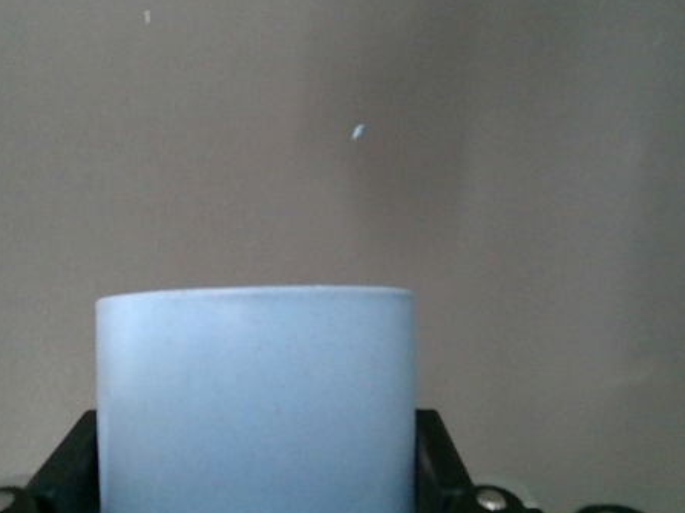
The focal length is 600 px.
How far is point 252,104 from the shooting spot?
381 mm

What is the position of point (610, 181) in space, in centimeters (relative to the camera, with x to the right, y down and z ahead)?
(18.6, -5.3, 42.8)

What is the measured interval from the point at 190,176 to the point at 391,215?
5.37 inches

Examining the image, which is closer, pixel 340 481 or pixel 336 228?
pixel 340 481

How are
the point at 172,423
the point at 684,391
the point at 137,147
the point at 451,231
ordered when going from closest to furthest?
the point at 172,423
the point at 137,147
the point at 451,231
the point at 684,391

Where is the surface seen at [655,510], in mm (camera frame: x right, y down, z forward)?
(226, 185, 459)

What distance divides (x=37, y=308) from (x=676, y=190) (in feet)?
1.464

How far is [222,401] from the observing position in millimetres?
102

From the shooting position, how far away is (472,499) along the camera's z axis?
4.52 inches

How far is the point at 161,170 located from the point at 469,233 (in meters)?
0.212

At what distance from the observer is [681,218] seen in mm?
439

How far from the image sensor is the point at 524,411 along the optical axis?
0.436 metres

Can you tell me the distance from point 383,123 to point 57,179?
0.217m

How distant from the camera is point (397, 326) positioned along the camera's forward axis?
12.2 cm

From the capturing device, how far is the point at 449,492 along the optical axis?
119 mm

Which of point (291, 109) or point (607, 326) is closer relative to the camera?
point (291, 109)

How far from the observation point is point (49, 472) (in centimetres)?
12.0
